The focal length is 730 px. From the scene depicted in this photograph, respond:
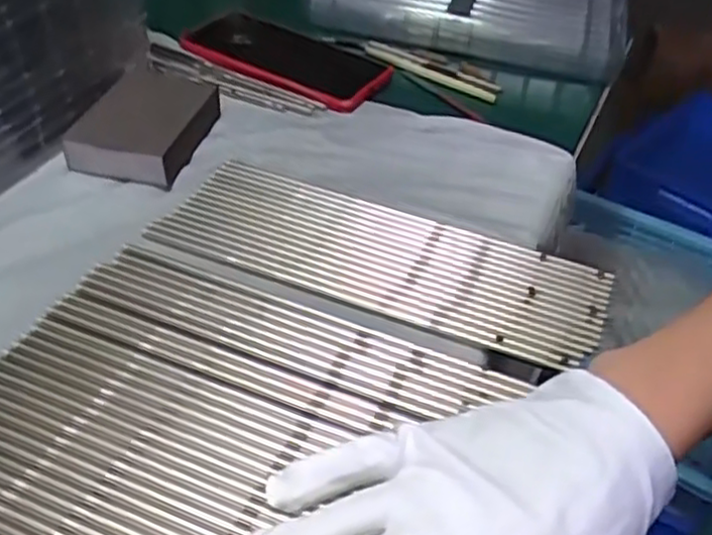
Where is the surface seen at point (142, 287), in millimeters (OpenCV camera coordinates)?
(-115, 11, 394)

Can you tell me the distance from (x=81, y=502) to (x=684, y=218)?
1.23 meters

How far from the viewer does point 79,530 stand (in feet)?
0.96

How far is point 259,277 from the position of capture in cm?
40.8

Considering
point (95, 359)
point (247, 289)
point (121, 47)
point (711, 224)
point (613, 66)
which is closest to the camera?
point (95, 359)

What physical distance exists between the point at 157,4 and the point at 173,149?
338mm

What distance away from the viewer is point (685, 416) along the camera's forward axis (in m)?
0.30

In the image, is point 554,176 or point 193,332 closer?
point 193,332

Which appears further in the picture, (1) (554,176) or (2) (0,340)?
(1) (554,176)

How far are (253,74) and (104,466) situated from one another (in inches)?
13.40

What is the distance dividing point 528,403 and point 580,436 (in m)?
0.03

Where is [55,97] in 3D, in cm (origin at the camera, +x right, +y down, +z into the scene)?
(-18.7, -10.6, 45.8)

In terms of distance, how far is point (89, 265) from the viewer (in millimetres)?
402

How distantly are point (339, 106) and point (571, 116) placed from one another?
0.22 meters

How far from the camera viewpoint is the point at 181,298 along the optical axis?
15.35 inches

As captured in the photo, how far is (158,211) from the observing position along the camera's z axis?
442 millimetres

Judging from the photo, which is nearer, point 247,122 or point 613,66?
point 247,122

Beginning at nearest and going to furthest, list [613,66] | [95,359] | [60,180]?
[95,359] < [60,180] < [613,66]

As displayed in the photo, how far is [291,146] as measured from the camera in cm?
50.2

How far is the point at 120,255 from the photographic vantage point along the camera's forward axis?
1.344 ft

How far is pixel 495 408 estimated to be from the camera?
0.32 metres

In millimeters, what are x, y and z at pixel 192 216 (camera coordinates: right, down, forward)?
(-98, -31, 440)

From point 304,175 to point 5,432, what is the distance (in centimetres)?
23.9
